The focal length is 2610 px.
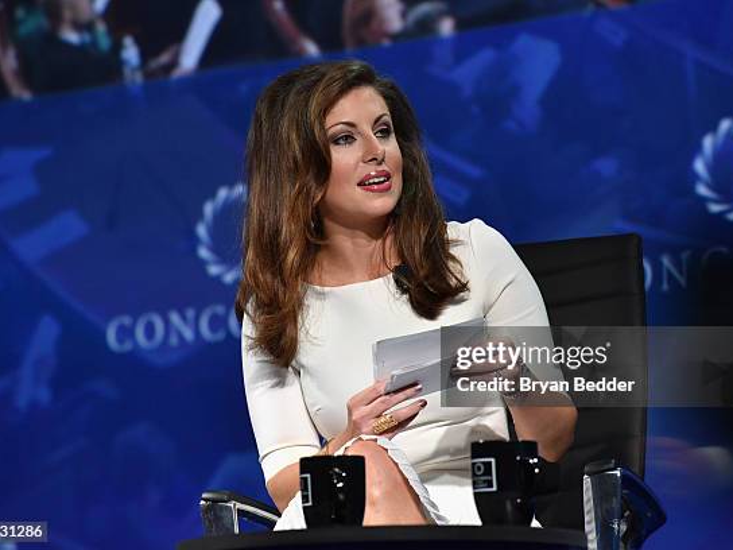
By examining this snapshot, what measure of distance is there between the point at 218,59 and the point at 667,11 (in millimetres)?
1703

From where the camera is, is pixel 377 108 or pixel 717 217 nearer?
pixel 377 108

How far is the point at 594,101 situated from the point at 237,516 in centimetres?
254

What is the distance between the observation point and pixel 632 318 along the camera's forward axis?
5367 millimetres

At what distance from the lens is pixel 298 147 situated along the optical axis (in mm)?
5352

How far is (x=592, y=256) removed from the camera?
5.53 meters

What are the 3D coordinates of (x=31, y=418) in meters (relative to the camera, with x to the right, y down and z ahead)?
(-1.08, 0.46, 8.45)

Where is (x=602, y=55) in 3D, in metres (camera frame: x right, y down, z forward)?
(0.65, -0.60, 7.17)

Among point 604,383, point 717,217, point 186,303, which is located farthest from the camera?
point 186,303

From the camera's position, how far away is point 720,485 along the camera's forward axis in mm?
6836

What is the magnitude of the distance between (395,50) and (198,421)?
51.8 inches

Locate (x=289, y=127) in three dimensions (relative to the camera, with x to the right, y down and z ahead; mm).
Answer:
(-160, -304, 5395)

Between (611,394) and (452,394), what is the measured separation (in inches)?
17.6

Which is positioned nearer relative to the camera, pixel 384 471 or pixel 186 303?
pixel 384 471

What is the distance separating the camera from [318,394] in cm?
529

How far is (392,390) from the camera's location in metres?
4.60

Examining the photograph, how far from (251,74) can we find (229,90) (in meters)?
0.09

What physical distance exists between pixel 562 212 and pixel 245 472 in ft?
4.39

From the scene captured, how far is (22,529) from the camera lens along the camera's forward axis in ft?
21.9

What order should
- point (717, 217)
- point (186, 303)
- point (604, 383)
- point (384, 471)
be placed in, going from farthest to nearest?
point (186, 303) > point (717, 217) > point (604, 383) > point (384, 471)

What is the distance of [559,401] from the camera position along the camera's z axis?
5.05 meters

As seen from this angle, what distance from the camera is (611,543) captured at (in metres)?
4.58
